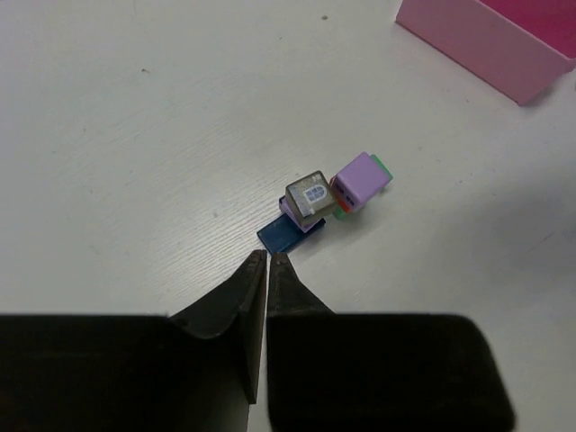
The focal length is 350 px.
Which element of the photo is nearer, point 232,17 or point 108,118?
point 108,118

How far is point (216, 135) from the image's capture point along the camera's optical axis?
36.2cm

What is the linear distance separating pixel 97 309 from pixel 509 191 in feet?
1.367

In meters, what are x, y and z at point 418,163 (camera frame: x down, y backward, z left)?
(-0.057, -0.358, -0.140)

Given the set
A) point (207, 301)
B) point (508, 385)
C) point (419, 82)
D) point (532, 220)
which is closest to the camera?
point (207, 301)

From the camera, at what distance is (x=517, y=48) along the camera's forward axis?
32.4cm

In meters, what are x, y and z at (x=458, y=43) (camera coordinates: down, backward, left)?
(-0.181, -0.360, -0.183)

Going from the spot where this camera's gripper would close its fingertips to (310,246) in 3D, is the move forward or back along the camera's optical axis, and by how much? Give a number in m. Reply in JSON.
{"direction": "forward", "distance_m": 0.190}

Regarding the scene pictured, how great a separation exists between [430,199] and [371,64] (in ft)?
0.524

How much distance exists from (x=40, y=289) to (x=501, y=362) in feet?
1.420

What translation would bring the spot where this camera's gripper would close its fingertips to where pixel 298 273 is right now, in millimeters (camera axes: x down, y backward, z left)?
(34, -184, -21)

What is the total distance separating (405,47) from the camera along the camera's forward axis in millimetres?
386

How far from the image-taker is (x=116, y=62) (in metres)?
0.378

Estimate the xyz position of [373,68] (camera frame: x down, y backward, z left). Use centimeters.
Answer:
(-16.3, -38.0, -9.9)

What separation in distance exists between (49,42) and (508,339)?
55.7cm

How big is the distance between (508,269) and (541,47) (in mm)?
203

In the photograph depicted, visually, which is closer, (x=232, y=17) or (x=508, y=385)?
(x=508, y=385)

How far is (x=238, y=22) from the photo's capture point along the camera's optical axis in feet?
1.281

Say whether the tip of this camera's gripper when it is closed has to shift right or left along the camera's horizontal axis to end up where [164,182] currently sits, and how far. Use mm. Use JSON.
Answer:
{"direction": "left", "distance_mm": 111}

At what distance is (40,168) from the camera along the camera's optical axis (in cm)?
35.2

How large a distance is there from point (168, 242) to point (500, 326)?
0.322 m

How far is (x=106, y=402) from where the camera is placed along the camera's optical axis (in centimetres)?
2.9

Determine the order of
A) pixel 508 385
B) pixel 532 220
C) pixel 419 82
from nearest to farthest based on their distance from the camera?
pixel 508 385 < pixel 532 220 < pixel 419 82

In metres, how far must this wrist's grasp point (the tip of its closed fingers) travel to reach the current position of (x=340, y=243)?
0.201

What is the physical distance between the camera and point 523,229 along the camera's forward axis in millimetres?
345

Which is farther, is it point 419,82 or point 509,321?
point 419,82

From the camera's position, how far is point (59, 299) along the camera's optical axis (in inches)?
12.86
